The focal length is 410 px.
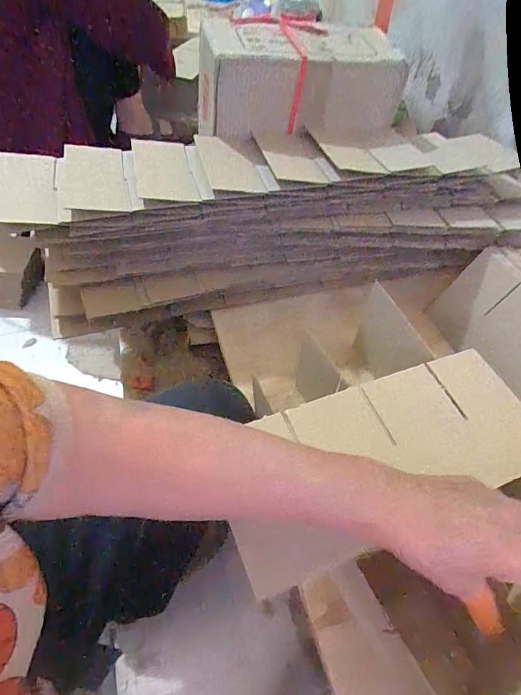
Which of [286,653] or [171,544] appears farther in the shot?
[286,653]

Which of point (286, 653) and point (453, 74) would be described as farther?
point (453, 74)

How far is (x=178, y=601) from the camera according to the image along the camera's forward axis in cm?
67.3

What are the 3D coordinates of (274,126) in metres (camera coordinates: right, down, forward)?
(0.020, -0.316, 0.585)

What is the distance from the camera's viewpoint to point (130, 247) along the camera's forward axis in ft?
1.729

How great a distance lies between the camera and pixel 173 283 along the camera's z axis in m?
0.580

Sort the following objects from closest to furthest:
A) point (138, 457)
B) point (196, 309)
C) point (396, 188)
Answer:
point (138, 457) < point (396, 188) < point (196, 309)

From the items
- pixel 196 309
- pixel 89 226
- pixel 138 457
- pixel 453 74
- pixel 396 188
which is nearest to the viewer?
pixel 138 457

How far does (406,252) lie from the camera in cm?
62.4

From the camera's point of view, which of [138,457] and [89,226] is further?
[89,226]

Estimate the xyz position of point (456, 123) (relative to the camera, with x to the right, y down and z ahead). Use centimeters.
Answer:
(48.1, -54.9, 100.4)

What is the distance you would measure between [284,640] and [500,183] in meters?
0.775

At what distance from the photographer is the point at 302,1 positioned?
4.875 feet

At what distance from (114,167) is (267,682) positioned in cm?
82.0

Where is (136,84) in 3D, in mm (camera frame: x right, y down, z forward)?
(-290, -617, 958)

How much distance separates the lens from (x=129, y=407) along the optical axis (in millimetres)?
269

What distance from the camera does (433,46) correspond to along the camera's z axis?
1025mm

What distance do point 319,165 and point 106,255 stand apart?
1.043ft

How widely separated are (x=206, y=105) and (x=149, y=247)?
0.226 metres

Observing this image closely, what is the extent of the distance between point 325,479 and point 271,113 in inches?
20.45

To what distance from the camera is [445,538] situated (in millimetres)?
252

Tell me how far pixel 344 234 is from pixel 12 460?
499 mm

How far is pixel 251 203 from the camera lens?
515mm
